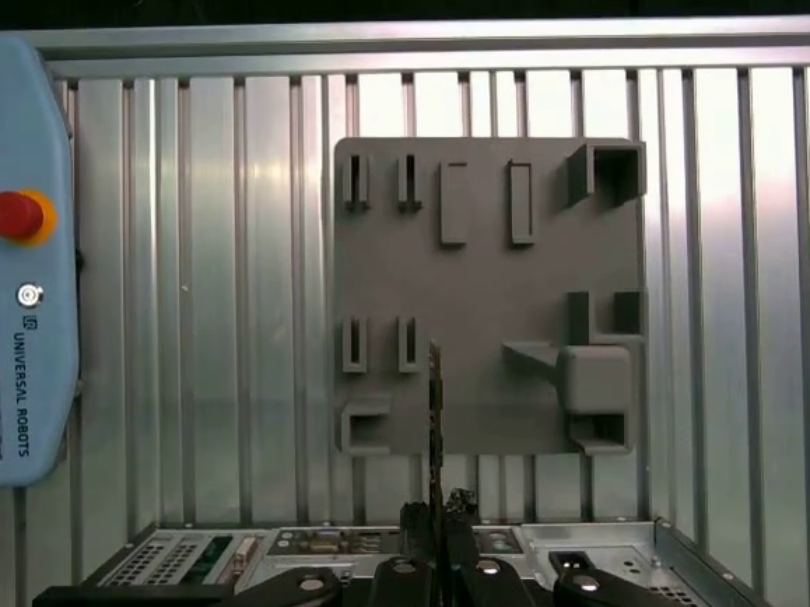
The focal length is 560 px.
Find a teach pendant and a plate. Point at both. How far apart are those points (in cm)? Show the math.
Teach pendant: at (9, 262), depth ≈ 35.3 cm
Plate: at (491, 290), depth ≈ 37.8 cm
Gap in the image plane ≈ 31.4 cm
Depth gap = 37.8 - 35.3 = 2.5 cm
Straight-line distance = √(gap in the image plane² + depth gap²) = √(31.4² + 2.5²) = 31.5 cm
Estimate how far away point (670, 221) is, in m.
0.39
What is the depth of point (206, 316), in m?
0.39
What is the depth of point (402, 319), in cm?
37.0
